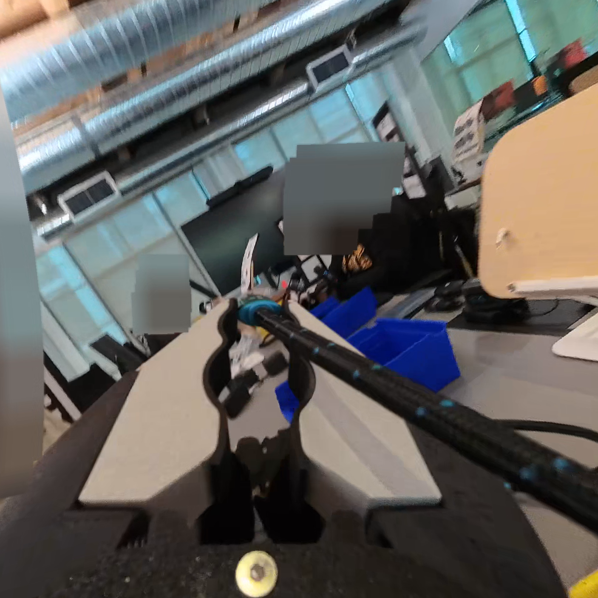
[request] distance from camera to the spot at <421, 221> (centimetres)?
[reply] Its depth is about 163.0 cm.
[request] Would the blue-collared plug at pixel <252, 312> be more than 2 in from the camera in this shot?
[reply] Yep
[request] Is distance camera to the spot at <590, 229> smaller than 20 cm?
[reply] Nope
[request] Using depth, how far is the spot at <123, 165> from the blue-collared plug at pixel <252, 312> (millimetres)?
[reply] Straight line: 5445 mm.
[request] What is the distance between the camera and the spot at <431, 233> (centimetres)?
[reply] The camera is 161.5 cm from the spot at <431, 233>.
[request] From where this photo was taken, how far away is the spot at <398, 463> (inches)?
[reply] Around 2.7 in.
